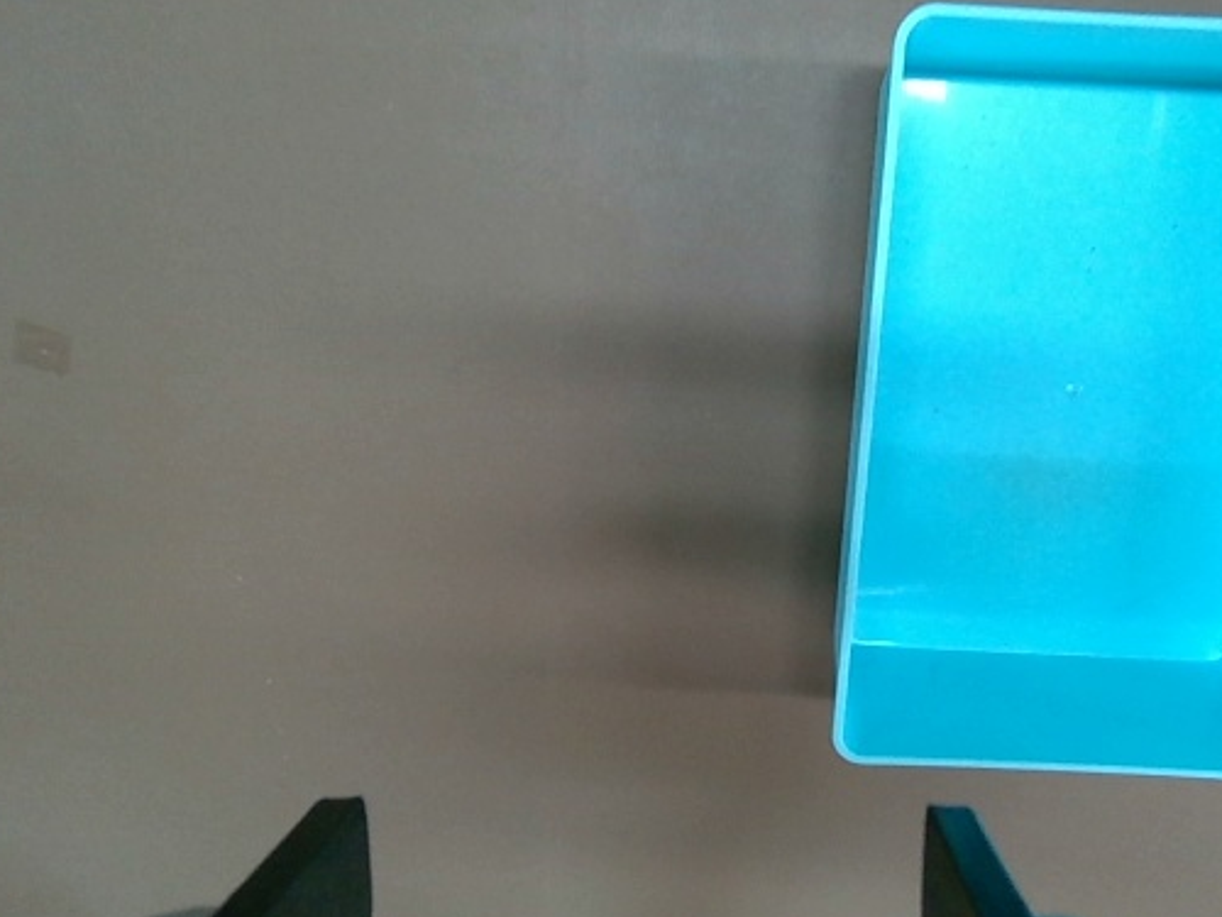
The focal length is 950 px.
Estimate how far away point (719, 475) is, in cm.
50.4
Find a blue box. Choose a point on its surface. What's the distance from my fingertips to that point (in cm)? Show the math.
Where the fingertips would meet: pixel (655, 830), depth ≈ 16.4 cm
Blue box: pixel (1176, 304), depth ≈ 46.9 cm
Forward = object depth − fingertip depth = 46.9 − 16.4 = 30.5 cm
Right of the fingertips ≈ 24.0 cm
Down from the fingertips ≈ -15.0 cm
Total distance = √(forward² + right² + down²) = √(30.5² + 24.0² + (-15.0)²) = 41.6 cm
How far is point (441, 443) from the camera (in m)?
0.503
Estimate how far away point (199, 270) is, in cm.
48.0
